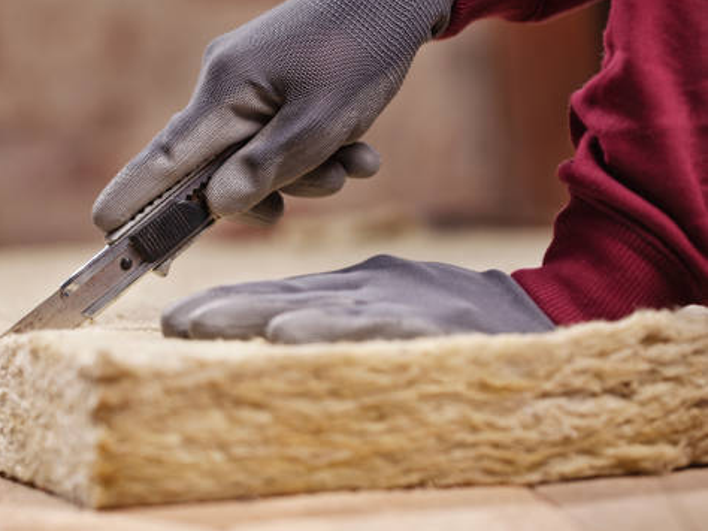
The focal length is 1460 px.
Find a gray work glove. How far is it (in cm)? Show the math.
Pixel: (360, 304)
Edge pixels: (163, 316), (531, 301)
Size in pixels = sqrt((531 - 163)^2 + (316 - 301)^2) = 368 px
Physical size: about 16.5 cm
Distance = focal length * physical size / size in pixels = 1460 * 16.5 / 368 = 65.5 cm
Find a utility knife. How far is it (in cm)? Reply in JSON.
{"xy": [115, 265], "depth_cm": 72.0}
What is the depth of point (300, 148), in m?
0.727
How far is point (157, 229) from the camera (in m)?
0.720
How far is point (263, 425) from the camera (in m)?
0.615
